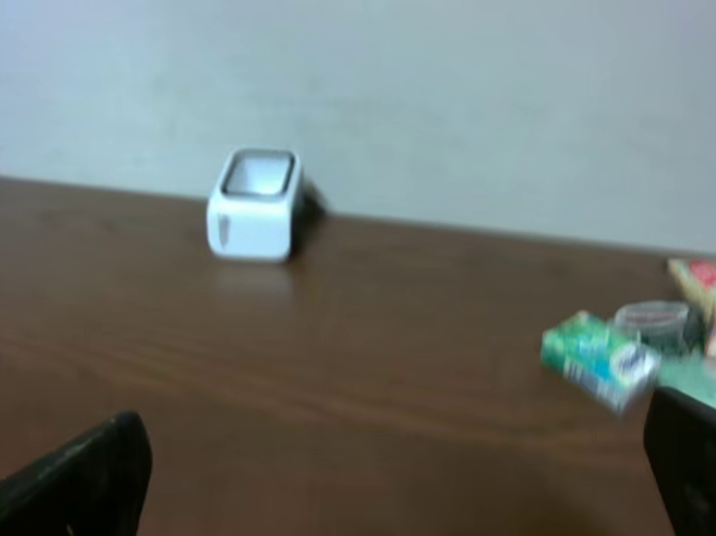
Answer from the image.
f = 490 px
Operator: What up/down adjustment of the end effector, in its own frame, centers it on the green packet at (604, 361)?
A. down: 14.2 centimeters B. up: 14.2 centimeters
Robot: A
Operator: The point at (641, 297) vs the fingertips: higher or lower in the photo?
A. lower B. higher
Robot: B
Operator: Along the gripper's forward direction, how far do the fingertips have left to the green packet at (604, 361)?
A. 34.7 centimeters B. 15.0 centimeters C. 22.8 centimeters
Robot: C
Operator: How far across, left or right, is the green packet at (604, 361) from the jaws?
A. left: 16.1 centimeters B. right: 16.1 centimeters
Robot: B
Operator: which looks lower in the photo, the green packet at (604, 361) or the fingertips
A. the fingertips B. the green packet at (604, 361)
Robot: A
